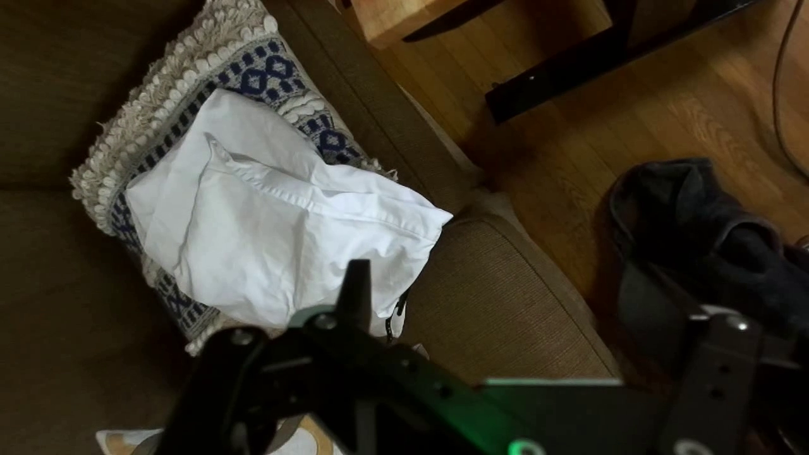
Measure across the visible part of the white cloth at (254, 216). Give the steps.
True size ≈ 33.1 cm
Opposite edges: (160, 162), (397, 299)
Size in pixels = √((397 − 160)² + (299 − 162)²) = 274 px
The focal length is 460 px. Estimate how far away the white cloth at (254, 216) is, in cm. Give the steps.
Distance from the camera = focal length × true size ÷ size in pixels = 460 × 33.1 ÷ 274 = 55.6 cm
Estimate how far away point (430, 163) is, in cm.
69.2
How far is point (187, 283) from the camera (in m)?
0.59
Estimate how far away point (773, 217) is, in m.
0.90
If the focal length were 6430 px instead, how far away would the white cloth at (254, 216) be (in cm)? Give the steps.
Distance from the camera = focal length × true size ÷ size in pixels = 6430 × 33.1 ÷ 274 = 776.8 cm
